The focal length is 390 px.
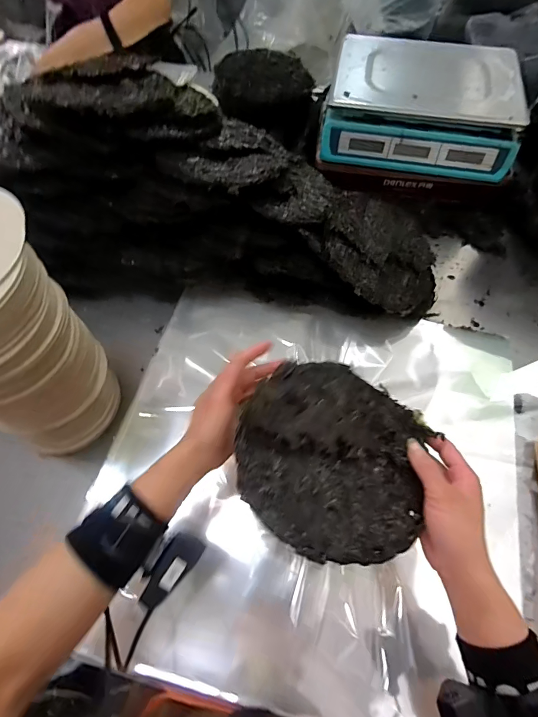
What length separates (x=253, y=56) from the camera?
0.828 meters

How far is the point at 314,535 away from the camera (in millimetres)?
342

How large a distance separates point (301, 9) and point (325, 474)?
2.151 meters

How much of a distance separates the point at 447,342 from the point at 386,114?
408mm

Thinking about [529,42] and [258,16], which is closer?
[529,42]

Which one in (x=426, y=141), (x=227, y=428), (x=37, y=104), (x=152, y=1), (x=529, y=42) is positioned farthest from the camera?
(x=529, y=42)

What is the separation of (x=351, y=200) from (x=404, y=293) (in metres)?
0.171

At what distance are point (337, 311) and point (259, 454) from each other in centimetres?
34.9

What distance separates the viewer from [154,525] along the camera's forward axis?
37.4 centimetres

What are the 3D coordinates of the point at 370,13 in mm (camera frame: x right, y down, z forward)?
(369, -1258, 1418)

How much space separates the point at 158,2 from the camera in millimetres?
913

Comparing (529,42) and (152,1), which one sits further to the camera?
(529,42)

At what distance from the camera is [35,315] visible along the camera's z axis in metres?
0.375

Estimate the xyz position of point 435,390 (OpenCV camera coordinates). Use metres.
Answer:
(0.263, 0.051, 0.615)

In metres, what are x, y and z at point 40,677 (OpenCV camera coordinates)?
(-0.178, 0.248, 0.303)

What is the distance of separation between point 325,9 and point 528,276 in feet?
5.895

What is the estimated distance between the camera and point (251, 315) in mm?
729

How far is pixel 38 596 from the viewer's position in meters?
0.307

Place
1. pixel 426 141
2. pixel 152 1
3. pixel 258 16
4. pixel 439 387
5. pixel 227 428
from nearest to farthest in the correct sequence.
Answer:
pixel 227 428 → pixel 439 387 → pixel 426 141 → pixel 152 1 → pixel 258 16

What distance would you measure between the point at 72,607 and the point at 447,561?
0.324 metres

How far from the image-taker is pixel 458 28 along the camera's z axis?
4.594 ft

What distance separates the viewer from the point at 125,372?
620 mm

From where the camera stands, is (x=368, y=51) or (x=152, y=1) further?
(x=152, y=1)
